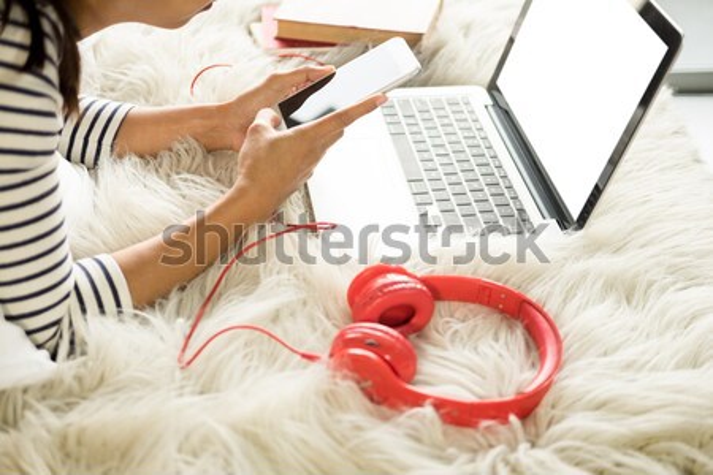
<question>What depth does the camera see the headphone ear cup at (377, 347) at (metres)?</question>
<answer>Looks like 1.03 m.</answer>
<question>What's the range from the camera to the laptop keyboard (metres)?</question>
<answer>1.31 m from the camera.</answer>
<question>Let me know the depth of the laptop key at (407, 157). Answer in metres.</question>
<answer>Roughly 1.32 m from the viewpoint.</answer>
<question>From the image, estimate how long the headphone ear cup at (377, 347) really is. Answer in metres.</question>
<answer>I make the headphone ear cup at (377, 347) about 0.08 m.</answer>
